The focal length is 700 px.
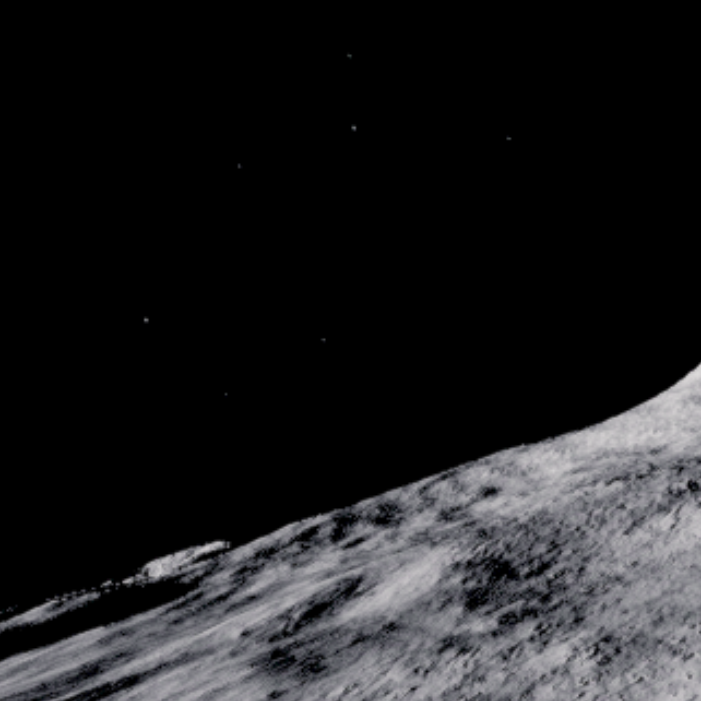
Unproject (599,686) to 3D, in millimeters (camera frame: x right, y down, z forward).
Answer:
(6977, 9508, 17610)

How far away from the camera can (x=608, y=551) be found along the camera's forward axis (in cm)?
4538

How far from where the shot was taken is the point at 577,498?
2919 inches

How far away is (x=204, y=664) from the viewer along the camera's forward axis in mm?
53389

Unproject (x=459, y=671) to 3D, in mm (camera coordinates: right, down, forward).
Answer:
(4383, 12978, 25782)

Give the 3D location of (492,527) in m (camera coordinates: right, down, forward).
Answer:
(16.27, 20.67, 75.45)

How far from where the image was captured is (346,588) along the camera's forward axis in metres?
69.8

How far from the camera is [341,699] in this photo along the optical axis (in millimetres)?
27813

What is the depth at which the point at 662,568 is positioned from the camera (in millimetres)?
34563

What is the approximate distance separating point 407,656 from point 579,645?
37.1 feet

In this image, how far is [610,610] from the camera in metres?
28.2

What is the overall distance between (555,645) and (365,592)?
41.5 m

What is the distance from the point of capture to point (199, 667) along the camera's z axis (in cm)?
5270

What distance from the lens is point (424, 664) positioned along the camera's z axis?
2915cm
